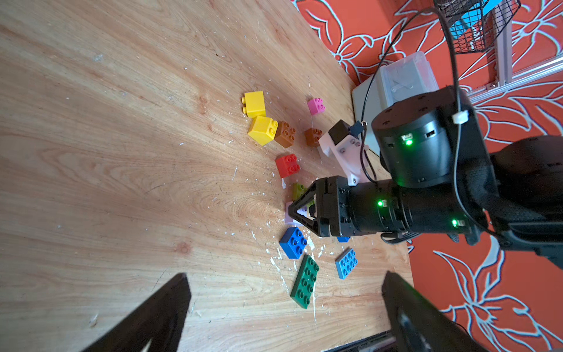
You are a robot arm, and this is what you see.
Q: Is the blue brick located at column 292, row 242 wider than a width of 2 cm? Answer yes or no.
A: Yes.
Q: The blue brick located at column 292, row 242 is the target. Does the pink brick located at column 315, row 103 need to go farther from the camera or closer to it to reach it? Answer with one word.
A: Closer.
Q: Tell me whether the pink brick located at column 315, row 103 needs to go down or up in the image to reach the blue brick located at column 292, row 242.
A: Down.
